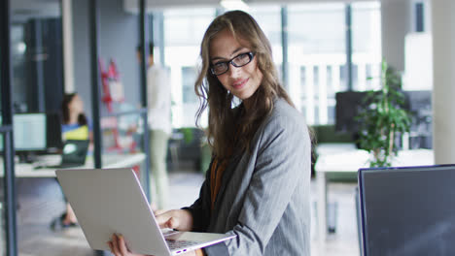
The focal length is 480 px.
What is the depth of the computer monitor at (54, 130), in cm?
453.5
